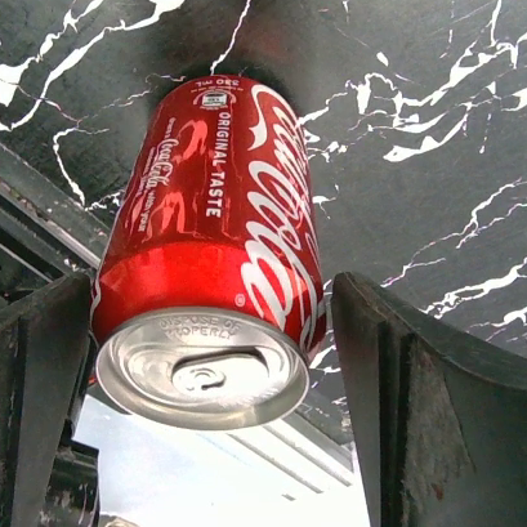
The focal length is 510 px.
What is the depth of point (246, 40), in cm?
18.7
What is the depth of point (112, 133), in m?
0.215
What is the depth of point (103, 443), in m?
0.404
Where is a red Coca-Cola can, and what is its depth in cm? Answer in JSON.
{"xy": [208, 302], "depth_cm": 11.5}
